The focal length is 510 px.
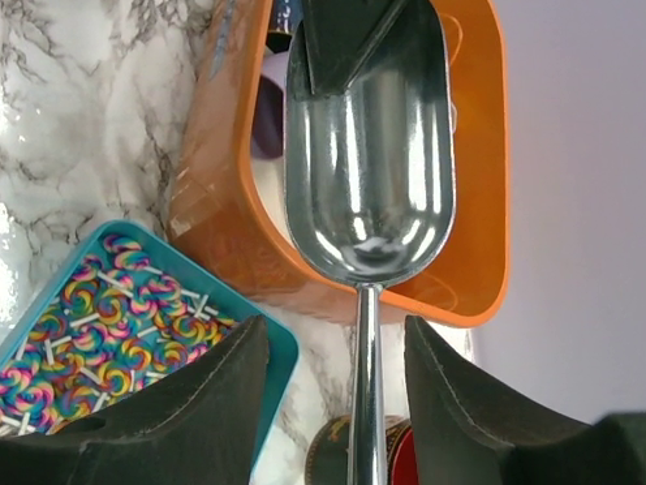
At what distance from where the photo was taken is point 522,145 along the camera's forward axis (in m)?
0.624

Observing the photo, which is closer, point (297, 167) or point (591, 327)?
point (297, 167)

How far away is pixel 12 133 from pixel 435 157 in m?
0.334

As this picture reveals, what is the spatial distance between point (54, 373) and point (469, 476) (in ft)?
1.166

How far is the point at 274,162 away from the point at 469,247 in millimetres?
202

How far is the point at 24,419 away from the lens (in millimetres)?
329

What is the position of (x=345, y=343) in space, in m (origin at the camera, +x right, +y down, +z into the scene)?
(0.024, 0.105, 0.531)

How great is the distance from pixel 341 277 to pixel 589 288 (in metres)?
0.474

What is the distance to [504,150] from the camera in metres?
0.494

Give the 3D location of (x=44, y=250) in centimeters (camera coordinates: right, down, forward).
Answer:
(-19.9, 0.6, 37.7)

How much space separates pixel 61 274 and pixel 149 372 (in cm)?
10.0

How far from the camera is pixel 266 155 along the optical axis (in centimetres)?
44.1

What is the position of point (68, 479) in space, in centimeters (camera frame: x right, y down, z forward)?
(-2.4, 2.2, 4.8)

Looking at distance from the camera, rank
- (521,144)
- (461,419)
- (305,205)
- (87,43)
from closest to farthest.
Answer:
(461,419) < (305,205) < (87,43) < (521,144)

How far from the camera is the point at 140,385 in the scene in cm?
38.6

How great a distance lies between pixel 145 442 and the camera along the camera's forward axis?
0.064 m

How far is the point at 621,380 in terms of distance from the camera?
0.518 meters

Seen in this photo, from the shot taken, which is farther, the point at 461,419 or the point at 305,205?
the point at 305,205

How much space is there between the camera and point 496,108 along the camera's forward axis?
1.693 feet

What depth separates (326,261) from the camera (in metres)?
0.180

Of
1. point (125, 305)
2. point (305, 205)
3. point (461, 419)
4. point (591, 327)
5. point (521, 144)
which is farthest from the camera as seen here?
point (521, 144)

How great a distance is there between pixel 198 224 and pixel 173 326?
0.091 meters

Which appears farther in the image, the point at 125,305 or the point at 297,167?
the point at 125,305
